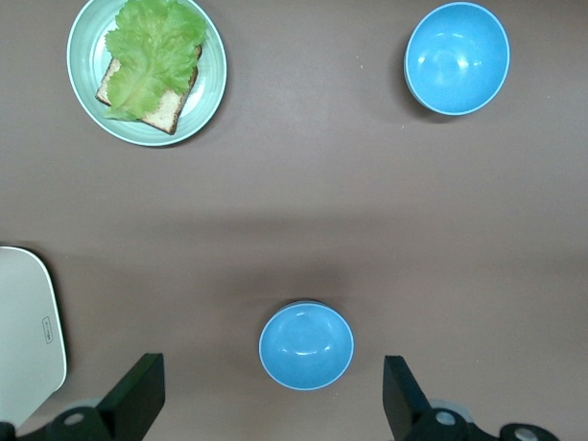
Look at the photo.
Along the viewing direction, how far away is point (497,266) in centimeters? approx. 57.0 cm
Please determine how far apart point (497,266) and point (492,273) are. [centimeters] approx. 1.4 cm
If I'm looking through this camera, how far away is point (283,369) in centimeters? approx. 54.6 cm
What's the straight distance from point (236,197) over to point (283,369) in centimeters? approx. 26.3 cm
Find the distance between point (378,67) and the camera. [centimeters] approx. 51.2 cm
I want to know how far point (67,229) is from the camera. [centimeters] approx. 53.7 cm
